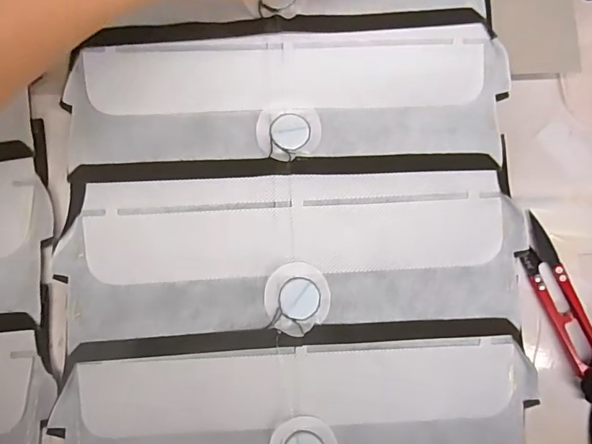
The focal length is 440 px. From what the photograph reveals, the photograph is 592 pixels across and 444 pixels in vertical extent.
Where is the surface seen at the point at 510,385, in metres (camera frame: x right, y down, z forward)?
(0.112, 0.086, 0.230)

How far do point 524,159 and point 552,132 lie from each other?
0.03 metres

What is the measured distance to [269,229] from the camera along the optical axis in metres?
0.23

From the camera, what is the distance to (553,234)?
27.0cm

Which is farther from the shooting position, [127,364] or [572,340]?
[572,340]

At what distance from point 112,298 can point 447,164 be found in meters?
0.19

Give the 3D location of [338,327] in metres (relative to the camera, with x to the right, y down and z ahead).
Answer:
(0.022, 0.055, 0.228)

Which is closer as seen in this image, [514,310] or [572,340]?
[514,310]

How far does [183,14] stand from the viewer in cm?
23.9

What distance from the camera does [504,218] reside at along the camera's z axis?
24.0 cm

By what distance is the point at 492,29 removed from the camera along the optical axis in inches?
9.95

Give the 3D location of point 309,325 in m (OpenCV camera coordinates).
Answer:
(0.007, 0.053, 0.226)

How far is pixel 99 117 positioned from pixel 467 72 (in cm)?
20.6

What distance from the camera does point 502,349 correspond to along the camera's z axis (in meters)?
0.23

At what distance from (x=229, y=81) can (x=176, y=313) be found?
0.427 ft

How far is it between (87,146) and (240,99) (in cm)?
8.5

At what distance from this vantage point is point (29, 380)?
218 mm

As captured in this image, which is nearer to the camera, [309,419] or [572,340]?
[309,419]

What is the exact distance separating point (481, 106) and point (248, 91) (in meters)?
0.13

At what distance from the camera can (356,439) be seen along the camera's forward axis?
0.733ft

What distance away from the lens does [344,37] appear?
248mm
